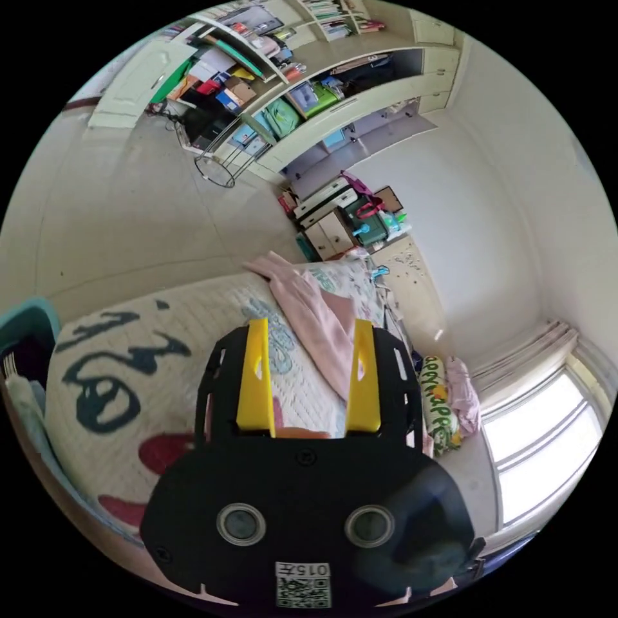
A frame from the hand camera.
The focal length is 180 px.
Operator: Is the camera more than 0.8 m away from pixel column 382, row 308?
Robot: Yes.
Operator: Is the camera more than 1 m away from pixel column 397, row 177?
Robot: Yes.
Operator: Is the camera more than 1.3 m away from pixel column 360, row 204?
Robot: Yes.
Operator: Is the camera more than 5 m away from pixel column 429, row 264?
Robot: No.
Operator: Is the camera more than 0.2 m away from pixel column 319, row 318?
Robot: Yes.
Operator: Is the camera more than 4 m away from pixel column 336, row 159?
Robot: No.
